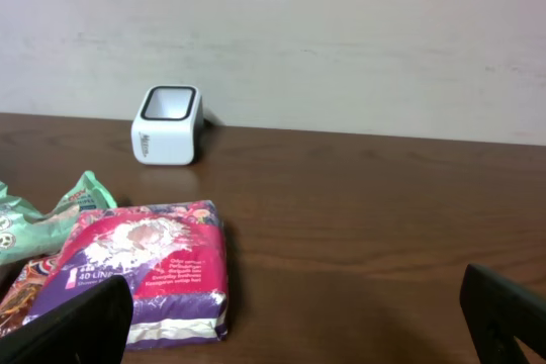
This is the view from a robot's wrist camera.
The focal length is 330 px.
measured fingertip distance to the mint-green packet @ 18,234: 295 millimeters
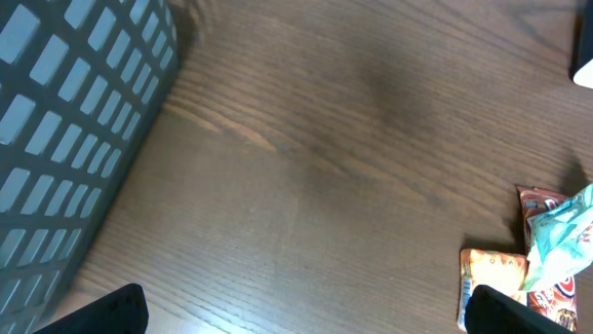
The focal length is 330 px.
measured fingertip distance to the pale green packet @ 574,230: 304 millimeters
